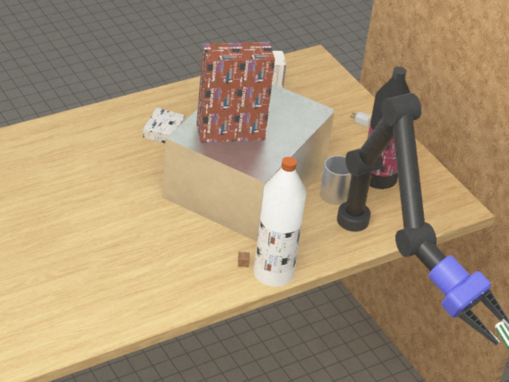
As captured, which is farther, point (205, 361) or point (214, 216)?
point (205, 361)

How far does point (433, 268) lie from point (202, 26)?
275.9 centimetres

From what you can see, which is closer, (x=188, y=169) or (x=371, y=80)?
(x=188, y=169)

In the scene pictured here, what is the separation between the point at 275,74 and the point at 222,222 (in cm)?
51.5

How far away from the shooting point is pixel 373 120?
307.9cm

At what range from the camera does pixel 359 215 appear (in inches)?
119.57

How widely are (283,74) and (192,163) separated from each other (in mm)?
508

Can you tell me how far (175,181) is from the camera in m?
3.027

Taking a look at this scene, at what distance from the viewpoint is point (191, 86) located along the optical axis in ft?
11.211

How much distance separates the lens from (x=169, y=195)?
3.064 metres

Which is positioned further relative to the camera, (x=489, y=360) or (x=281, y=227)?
(x=489, y=360)

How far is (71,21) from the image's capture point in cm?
517.8

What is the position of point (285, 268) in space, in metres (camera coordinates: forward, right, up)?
(2.865, 0.067, -0.165)

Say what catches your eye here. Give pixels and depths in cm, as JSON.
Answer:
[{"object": "bottle", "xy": [280, 226], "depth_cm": 278.1}, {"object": "charger", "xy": [362, 118], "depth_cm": 334.2}]

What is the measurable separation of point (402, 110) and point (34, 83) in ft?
7.850

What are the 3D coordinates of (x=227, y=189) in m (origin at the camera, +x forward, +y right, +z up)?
(2.956, -0.060, 0.003)

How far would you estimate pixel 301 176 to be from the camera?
3081mm

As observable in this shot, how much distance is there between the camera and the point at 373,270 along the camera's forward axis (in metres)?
4.025
